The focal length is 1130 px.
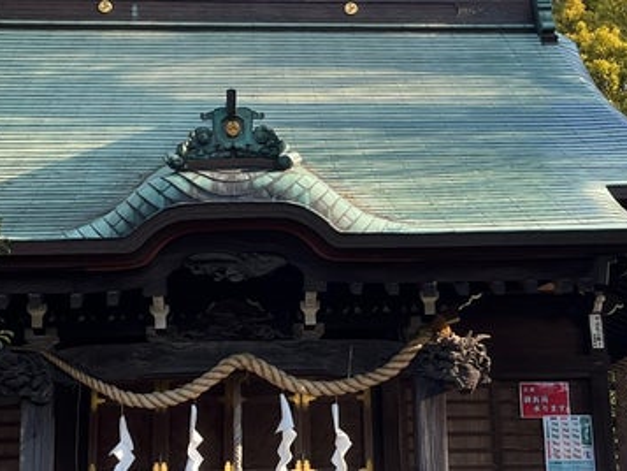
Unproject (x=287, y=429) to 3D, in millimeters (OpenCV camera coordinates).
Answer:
(-169, 1241, 7201)

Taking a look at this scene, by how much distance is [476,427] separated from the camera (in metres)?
8.26

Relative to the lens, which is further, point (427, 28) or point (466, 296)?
point (427, 28)

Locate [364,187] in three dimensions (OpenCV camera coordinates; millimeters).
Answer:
(369, -351, 8187)

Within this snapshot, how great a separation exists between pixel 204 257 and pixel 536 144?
338 cm

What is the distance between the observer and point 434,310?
727 cm

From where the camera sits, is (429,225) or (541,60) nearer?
(429,225)

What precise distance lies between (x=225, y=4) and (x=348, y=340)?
5916 millimetres

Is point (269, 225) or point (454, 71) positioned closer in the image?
point (269, 225)

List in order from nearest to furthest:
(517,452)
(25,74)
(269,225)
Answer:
(269,225), (517,452), (25,74)

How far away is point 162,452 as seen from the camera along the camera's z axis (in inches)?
307

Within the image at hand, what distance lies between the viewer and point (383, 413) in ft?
26.8

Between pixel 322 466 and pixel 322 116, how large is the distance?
10.9 ft

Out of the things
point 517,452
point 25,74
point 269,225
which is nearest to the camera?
point 269,225

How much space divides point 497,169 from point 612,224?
5.07ft

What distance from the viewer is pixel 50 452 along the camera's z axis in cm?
718

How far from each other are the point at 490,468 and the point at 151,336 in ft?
8.78

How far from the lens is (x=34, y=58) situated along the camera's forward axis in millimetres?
11274

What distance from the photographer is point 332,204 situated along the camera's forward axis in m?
7.00

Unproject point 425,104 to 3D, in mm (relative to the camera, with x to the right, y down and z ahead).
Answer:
(1018, -1186, 10230)

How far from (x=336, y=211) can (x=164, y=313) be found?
1.26 m

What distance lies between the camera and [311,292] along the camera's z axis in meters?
7.02

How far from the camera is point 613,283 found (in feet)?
27.6
